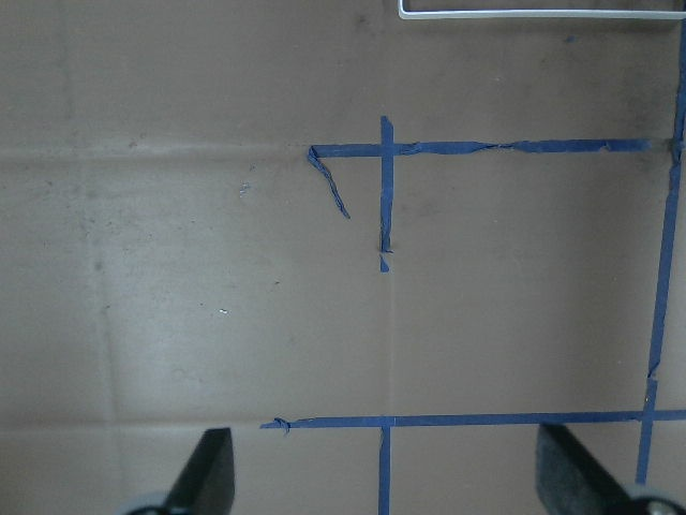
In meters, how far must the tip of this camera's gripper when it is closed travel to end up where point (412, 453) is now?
0.329

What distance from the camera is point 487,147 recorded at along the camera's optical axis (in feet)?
1.336

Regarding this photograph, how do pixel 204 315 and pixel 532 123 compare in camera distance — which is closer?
pixel 532 123

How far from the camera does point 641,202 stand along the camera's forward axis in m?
0.418

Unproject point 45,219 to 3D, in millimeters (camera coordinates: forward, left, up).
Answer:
(415, 255, 29)

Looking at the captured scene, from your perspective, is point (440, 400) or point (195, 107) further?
point (440, 400)

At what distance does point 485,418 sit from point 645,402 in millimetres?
148

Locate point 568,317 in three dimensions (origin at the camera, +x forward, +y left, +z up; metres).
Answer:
(0.436, -0.193, -0.055)

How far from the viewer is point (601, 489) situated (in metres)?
0.111

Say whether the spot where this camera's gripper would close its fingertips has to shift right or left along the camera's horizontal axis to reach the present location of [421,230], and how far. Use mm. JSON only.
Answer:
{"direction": "right", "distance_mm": 51}

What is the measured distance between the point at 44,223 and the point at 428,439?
15.18 inches

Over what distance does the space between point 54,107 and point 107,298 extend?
0.532 feet

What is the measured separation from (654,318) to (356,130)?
1.015 feet

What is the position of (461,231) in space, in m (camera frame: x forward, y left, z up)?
(0.421, -0.095, 0.020)

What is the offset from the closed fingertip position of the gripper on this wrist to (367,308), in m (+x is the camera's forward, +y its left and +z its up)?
(0.274, -0.005, 0.013)

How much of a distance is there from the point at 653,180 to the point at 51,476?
1.967 ft

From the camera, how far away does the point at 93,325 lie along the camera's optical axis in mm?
433

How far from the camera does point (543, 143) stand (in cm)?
40.8

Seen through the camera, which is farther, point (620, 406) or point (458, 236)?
point (620, 406)

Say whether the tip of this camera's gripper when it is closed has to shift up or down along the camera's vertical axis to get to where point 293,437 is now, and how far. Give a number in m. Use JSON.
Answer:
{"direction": "down", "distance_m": 0.108}

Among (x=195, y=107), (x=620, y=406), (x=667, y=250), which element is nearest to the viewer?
(x=195, y=107)

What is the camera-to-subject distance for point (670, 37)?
0.393 meters

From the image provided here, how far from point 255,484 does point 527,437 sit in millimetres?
257

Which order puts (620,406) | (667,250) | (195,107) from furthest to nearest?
(620,406) → (667,250) → (195,107)

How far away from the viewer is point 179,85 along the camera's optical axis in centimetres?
39.7

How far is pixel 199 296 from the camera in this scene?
1.409 ft

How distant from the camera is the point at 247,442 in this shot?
17.97 inches
